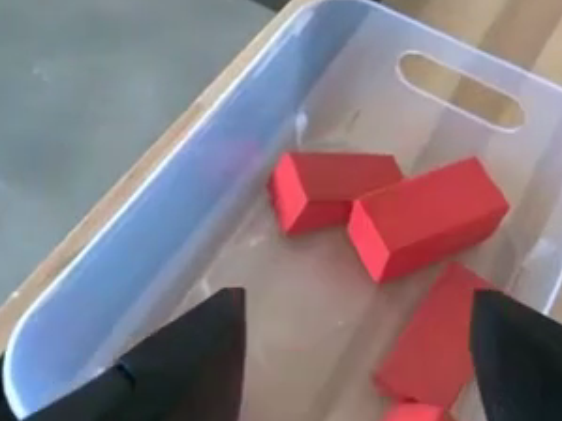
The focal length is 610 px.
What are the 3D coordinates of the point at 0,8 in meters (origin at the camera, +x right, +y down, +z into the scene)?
(-0.699, -0.506, 1.557)

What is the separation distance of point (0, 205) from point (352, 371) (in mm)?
1180

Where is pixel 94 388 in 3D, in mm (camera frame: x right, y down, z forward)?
(-21, 20, 70)

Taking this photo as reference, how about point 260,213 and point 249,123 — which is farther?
point 260,213

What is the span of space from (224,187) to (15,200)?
1.123 metres

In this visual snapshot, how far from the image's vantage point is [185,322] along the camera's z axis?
8.9cm

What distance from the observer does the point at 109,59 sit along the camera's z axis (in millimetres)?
1471

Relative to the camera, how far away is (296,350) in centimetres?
25.3

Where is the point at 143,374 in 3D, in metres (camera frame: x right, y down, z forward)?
(-0.016, 0.019, 0.072)

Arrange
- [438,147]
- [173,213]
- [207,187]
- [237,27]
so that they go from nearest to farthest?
[173,213] → [207,187] → [438,147] → [237,27]

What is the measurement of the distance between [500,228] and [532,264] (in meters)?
0.022

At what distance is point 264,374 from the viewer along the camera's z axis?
24.8 centimetres

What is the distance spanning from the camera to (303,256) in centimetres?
27.5

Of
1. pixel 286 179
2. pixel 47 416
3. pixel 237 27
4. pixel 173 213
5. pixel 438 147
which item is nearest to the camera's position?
pixel 47 416

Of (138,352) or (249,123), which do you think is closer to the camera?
(138,352)

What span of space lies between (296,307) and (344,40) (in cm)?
11.9

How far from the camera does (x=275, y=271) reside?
0.891 feet

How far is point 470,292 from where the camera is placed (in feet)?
0.837

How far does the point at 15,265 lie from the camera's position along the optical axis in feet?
3.912

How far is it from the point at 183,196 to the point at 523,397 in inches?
6.60

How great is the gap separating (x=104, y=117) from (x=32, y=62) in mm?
253

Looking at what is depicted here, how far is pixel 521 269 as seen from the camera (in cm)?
27.5
